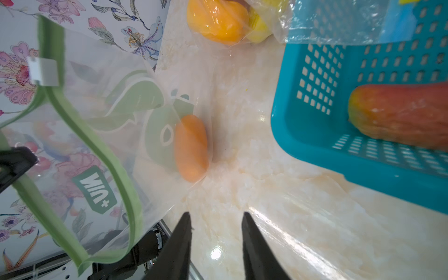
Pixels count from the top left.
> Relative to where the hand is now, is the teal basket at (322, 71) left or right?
right
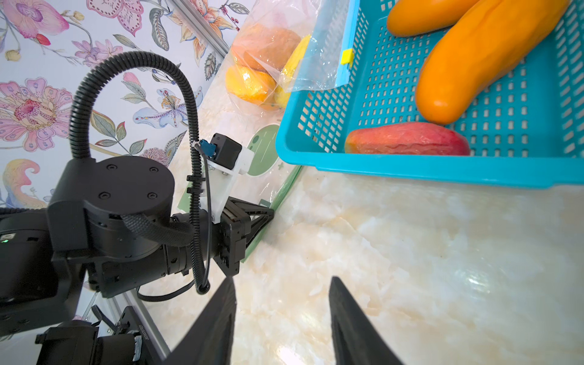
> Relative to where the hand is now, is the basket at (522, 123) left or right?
right
